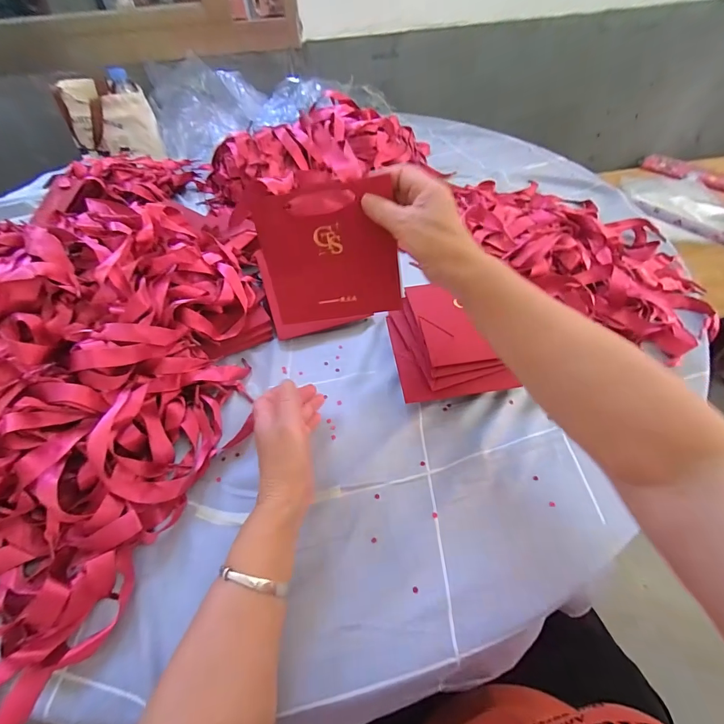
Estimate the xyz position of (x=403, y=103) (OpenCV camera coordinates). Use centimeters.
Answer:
(15.0, -94.2, 131.7)

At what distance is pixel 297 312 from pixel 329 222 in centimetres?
10.5

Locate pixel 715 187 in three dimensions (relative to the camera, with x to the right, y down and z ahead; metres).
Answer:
(1.468, -0.727, 1.520)

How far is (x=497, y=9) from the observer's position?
1103mm

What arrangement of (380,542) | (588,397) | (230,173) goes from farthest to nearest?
(230,173), (380,542), (588,397)

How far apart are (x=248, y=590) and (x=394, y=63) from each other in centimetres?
153.9

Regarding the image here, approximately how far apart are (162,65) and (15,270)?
3.587 ft

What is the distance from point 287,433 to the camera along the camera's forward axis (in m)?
0.314

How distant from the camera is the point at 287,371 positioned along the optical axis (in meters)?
0.487

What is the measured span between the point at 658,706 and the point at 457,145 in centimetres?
114.8

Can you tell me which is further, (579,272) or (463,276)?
(579,272)

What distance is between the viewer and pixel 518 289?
28.9 centimetres

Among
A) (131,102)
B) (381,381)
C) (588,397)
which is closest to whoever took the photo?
(588,397)

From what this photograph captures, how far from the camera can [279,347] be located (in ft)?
1.675

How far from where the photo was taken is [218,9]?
108.6 centimetres

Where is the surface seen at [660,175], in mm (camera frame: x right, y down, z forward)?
(1296, -810, 1588)

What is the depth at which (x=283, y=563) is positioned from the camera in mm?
300

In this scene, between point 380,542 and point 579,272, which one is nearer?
point 380,542

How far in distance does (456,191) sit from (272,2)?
163.1cm

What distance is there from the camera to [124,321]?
1.281ft

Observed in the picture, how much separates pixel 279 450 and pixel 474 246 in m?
0.238

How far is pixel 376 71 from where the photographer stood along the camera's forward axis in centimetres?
123.8

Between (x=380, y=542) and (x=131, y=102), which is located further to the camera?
(x=131, y=102)
